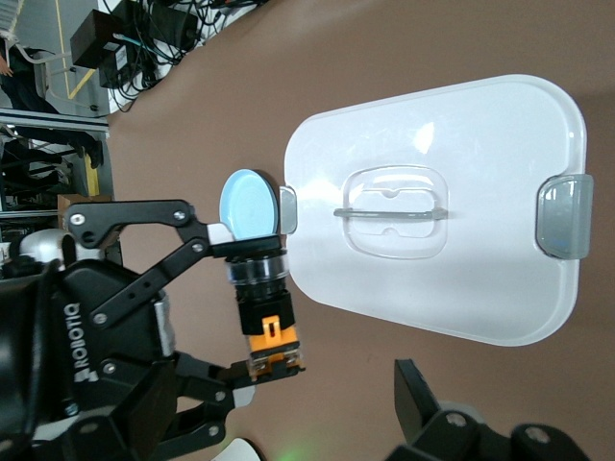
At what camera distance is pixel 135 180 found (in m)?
1.202

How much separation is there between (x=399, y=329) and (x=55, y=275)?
1.620 ft

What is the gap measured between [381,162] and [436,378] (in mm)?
340

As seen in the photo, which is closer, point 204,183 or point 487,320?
point 487,320

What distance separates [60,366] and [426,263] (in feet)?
1.017

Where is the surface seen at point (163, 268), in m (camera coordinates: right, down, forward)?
(-0.072, 0.018, 0.183)

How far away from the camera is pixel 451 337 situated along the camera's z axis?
520mm

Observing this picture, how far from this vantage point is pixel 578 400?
42.4 centimetres

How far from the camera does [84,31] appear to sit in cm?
106.7

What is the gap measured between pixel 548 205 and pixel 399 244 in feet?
0.465

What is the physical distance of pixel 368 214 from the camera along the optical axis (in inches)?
16.06

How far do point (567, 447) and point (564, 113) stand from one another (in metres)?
0.275

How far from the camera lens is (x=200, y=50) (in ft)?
2.882

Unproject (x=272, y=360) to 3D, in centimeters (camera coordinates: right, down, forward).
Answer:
(-1.9, 6.7, 19.4)

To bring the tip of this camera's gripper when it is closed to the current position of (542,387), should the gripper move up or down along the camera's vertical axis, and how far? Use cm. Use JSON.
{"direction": "down", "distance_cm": 13.0}

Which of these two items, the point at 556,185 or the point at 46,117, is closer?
the point at 556,185

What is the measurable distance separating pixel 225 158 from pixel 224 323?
394 millimetres

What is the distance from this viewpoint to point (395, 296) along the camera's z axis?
15.85 inches

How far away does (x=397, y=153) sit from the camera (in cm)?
38.4

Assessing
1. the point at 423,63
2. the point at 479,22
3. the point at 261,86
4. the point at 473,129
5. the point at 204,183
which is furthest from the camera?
the point at 204,183

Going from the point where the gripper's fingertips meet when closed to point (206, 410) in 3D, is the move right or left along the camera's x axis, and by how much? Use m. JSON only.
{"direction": "left", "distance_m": 0.046}

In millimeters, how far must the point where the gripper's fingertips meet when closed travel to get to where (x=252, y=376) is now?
40

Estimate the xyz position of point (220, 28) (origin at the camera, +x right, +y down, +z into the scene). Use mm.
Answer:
(-198, -452, 819)

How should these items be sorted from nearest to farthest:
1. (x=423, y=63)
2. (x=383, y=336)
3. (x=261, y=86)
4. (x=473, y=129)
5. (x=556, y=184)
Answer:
(x=556, y=184), (x=473, y=129), (x=423, y=63), (x=383, y=336), (x=261, y=86)

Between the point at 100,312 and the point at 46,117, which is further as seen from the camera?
the point at 46,117

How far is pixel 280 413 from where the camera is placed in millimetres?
797

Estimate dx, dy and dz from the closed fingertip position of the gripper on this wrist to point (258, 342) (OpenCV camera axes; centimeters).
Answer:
(-1.6, -0.3, 2.8)
